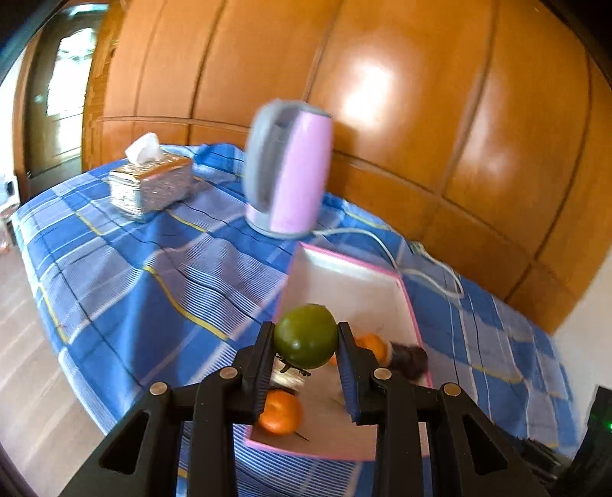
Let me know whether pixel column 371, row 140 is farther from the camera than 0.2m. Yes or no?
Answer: Yes
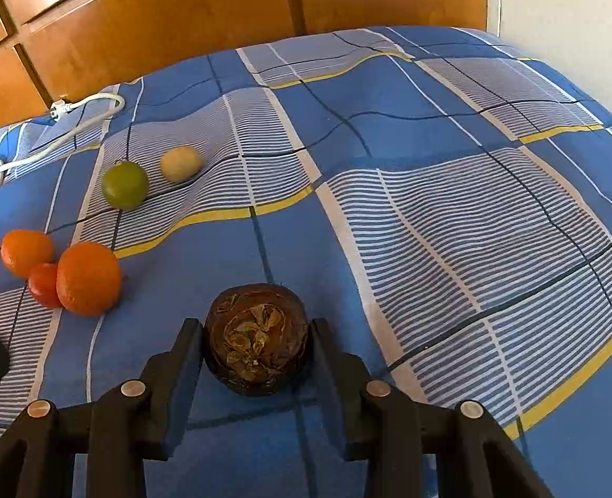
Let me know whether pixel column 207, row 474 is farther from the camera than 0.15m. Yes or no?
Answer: No
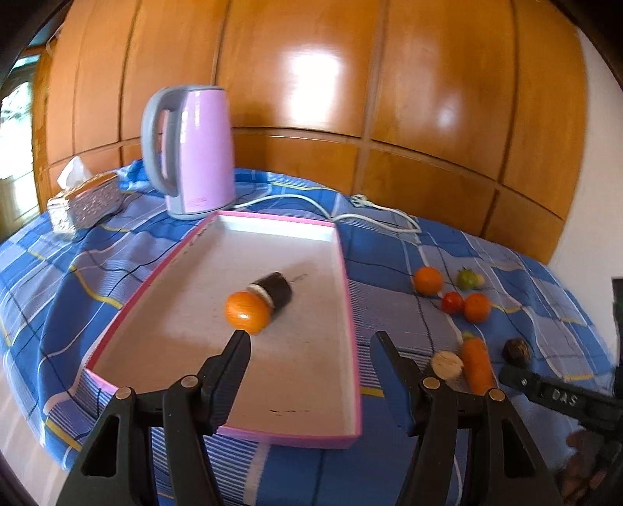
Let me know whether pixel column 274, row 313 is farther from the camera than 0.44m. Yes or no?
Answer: No
